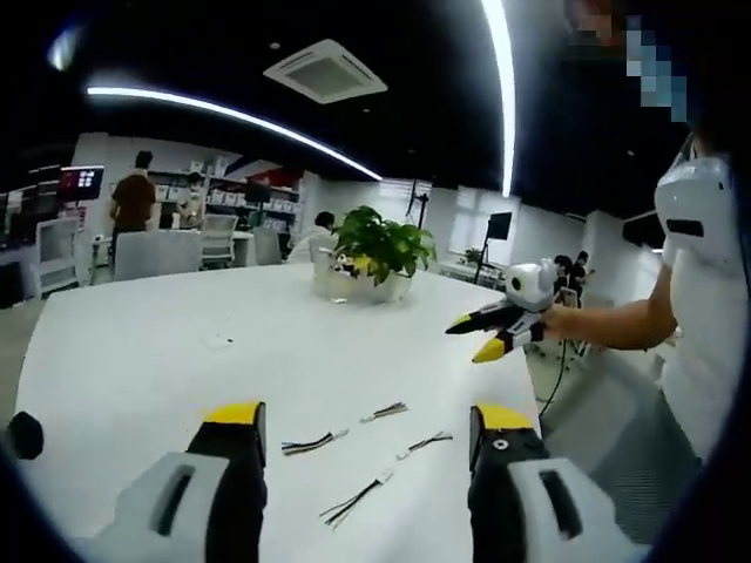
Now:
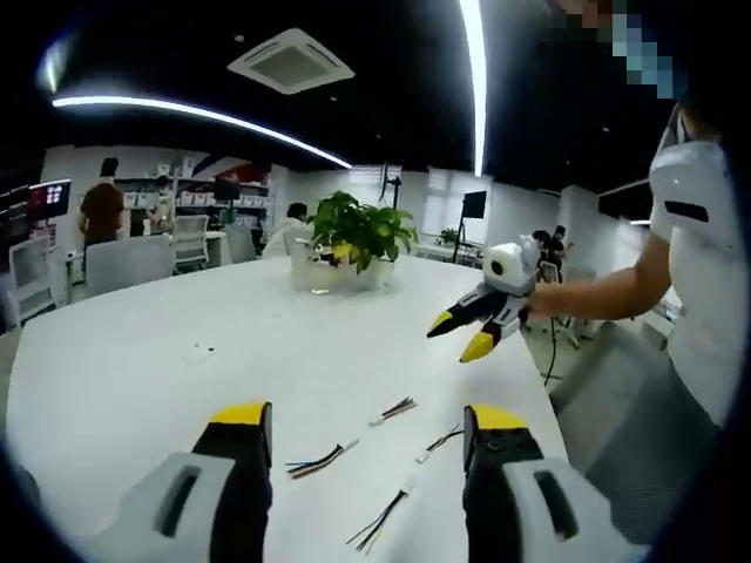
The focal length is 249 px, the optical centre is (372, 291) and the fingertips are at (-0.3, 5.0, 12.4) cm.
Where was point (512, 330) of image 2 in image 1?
[522, 341]
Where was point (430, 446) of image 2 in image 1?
[411, 446]
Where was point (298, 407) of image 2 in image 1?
[301, 398]
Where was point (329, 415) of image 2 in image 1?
[326, 407]
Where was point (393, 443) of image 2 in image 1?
[378, 439]
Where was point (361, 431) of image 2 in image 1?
[352, 424]
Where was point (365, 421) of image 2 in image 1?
[357, 417]
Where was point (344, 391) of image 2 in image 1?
[344, 389]
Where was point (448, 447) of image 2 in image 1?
[430, 450]
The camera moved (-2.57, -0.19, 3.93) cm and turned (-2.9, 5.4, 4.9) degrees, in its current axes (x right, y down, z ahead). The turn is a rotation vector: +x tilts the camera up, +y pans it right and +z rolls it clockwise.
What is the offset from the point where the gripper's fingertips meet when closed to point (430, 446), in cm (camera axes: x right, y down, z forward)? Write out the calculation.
Match in image 1: (411, 446)
Lens distortion: significant, but it mostly cancels in the depth
Corrected for the turn = (411, 446) rotated by (2.9, -5.4, -4.9) degrees = (398, 425)
Shift in x = 398 - 430 = -32 px
Pixels from centre = 398 - 372 = 26 px
Depth = (focal length * move right - pixels from centre * move ahead) / shift = (249 * (-2.57) - 26 * 3.93) / (-32) = (-639.93 - 102.18) / (-32) = -742.11 / (-32) = 23.2 cm
Right of the camera ≈ 6.4 cm
Down from the camera ≈ 17.2 cm
Offset = (right, down, depth) - fingertips = (6.4, 17.2, 23.2) - (-0.3, 5.0, 12.4) = (6.7, 12.2, 10.8) cm
Would the fingertips close on that exact spot? no
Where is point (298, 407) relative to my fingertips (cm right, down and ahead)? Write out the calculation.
Match in image 1: (301, 398)
Lens distortion: too large to triangulate
Estimated depth ≈ 28.7 cm
Right of the camera ≈ -9.5 cm
Down from the camera ≈ 15.0 cm
Offset = (right, down, depth) - fingertips = (-9.5, 15.0, 28.7) - (-0.3, 5.0, 12.4) = (-9.2, 10.0, 16.3) cm
Would the fingertips close on that exact spot? no
